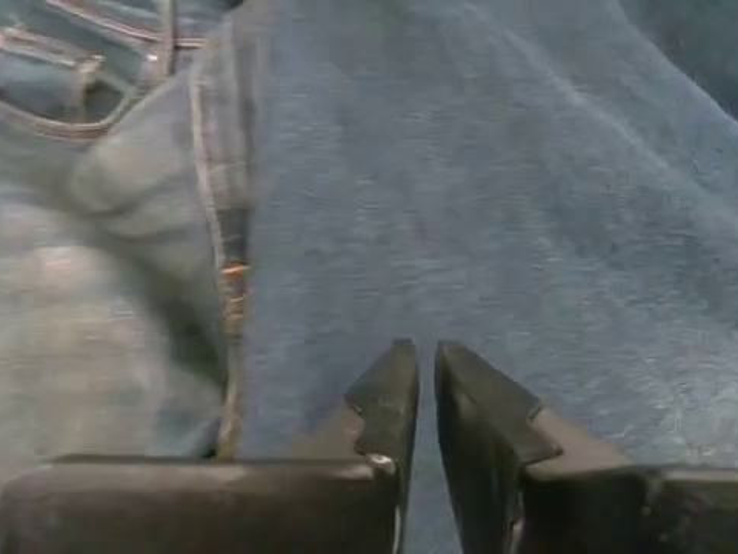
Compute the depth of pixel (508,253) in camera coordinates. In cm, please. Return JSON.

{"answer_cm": 17.3}

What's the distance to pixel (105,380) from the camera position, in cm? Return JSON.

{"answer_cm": 18.5}

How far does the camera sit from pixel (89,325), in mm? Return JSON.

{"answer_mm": 190}

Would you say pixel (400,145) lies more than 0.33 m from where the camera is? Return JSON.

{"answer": false}

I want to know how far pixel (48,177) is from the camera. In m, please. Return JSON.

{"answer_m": 0.222}

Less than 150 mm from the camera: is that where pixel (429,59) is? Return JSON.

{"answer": false}

